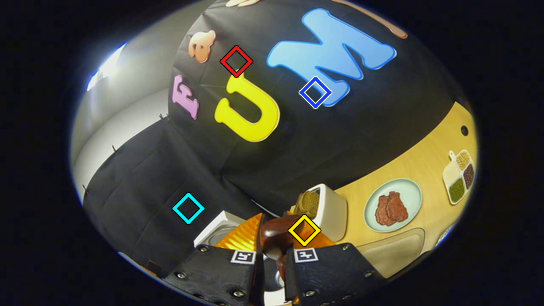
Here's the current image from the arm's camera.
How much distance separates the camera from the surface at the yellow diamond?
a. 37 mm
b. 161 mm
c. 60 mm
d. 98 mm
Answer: d
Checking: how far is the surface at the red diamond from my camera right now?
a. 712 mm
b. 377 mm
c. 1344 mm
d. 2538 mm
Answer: b
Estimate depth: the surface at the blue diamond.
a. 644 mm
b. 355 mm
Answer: b
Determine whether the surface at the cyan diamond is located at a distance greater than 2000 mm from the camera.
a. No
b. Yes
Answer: a
